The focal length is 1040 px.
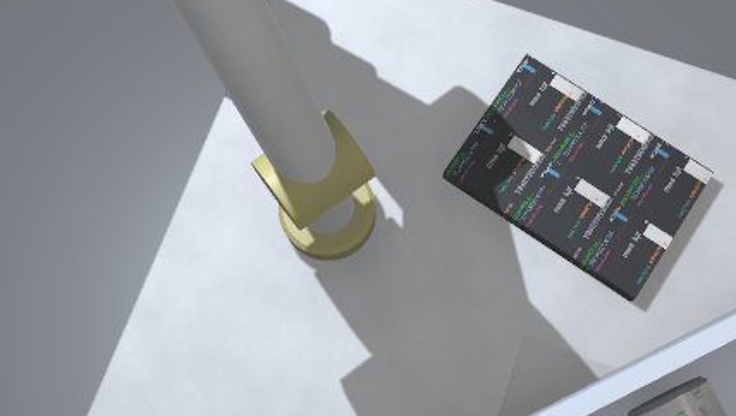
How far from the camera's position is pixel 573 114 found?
923 millimetres

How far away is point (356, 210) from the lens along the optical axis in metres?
0.898

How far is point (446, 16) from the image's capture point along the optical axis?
97.3 cm

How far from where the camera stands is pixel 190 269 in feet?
3.049
